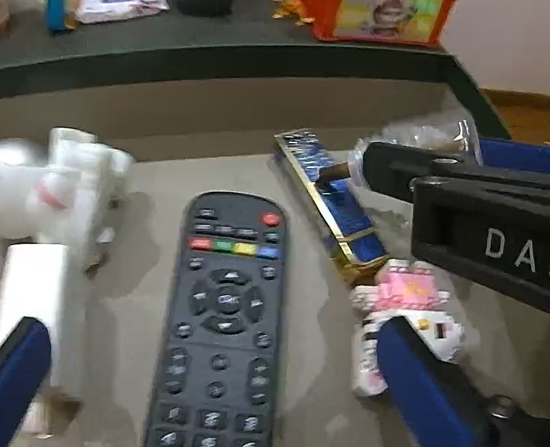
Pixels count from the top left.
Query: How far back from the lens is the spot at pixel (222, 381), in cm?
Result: 13.7 cm
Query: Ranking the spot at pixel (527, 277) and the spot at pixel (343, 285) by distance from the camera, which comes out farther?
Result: the spot at pixel (343, 285)
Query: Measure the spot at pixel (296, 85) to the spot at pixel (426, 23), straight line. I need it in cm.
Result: 83.2 cm
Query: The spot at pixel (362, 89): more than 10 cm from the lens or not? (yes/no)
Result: yes
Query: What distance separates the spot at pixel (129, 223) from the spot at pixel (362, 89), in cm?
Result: 13.6 cm
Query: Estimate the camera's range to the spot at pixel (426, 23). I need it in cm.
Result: 84.5 cm
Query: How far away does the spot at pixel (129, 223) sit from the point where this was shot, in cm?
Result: 18.0 cm
